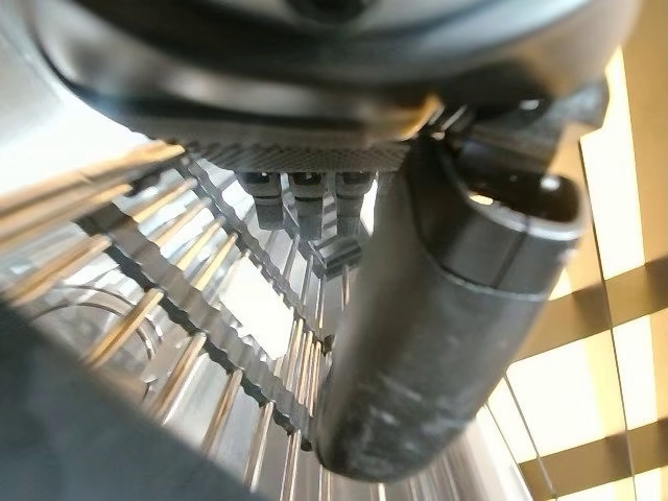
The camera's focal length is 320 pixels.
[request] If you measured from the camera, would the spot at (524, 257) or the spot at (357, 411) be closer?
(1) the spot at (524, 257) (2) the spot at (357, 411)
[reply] 1
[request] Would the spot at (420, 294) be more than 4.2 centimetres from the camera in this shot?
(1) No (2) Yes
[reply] 2
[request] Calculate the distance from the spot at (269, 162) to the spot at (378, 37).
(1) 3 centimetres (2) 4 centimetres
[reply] 2
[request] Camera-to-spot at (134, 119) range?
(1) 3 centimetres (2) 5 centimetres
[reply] 2
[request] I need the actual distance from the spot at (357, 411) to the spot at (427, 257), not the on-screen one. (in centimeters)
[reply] 4 centimetres.
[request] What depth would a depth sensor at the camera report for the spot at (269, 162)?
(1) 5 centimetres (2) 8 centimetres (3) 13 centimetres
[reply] 2
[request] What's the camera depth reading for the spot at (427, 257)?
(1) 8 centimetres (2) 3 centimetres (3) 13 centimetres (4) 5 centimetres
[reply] 4
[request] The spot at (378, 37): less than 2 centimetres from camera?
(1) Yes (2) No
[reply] 2
